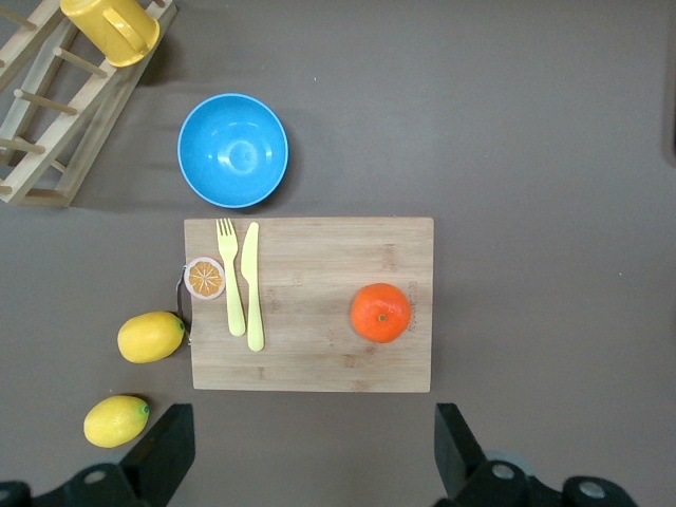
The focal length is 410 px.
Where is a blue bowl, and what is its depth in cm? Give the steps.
Location: (233, 145)
Edges: (232, 94), (232, 207)
Size in the image = 207 − 94 = 113 px
True size ≈ 13.3 cm
Distance from the camera = focal length × true size / size in the image = 410 × 13.3 / 113 = 48.3 cm
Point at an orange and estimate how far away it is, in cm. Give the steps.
Location: (381, 308)
Edges: (371, 341), (390, 284)
Size in the image = √((390 − 371)² + (341 − 284)²) = 60 px
True size ≈ 7.3 cm
Distance from the camera = focal length × true size / size in the image = 410 × 7.3 / 60 = 49.9 cm
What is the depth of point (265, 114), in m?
0.489
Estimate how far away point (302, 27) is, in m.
0.519
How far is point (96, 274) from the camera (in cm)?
56.5
